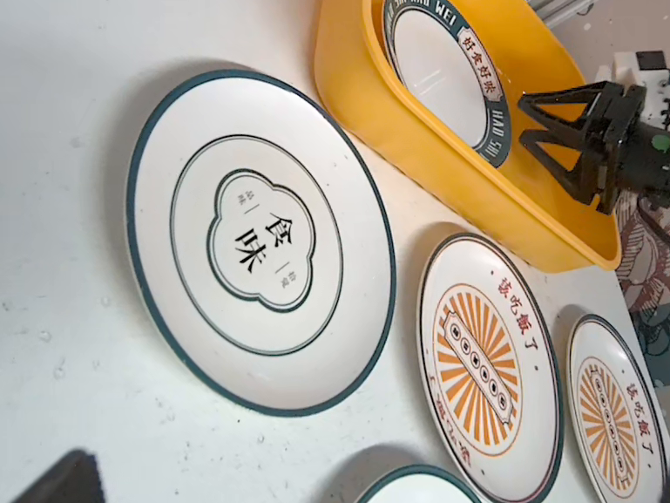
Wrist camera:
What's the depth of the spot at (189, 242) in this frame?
30.5 cm.
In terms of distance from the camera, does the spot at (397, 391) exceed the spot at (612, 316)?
Nope.
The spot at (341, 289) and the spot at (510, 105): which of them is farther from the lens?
The spot at (510, 105).
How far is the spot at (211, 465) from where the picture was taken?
29.0 cm.
